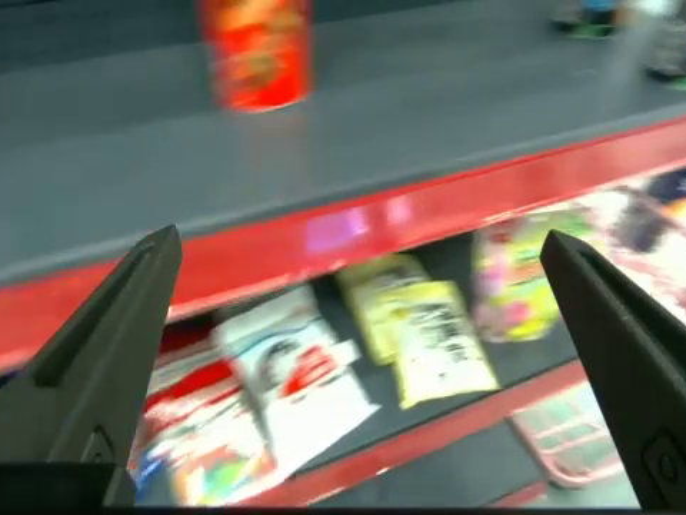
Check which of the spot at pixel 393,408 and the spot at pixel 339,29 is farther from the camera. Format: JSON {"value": "spot at pixel 393,408"}
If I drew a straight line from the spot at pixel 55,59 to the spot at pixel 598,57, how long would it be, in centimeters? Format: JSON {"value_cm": 50.7}
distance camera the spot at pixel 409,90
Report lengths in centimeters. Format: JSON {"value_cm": 38.6}
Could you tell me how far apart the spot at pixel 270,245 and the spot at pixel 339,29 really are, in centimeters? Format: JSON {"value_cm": 32.5}
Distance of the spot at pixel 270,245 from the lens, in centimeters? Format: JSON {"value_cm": 27.3}
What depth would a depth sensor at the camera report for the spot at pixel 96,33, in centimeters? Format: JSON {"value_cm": 43.8}
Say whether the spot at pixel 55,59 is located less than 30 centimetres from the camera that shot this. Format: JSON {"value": false}
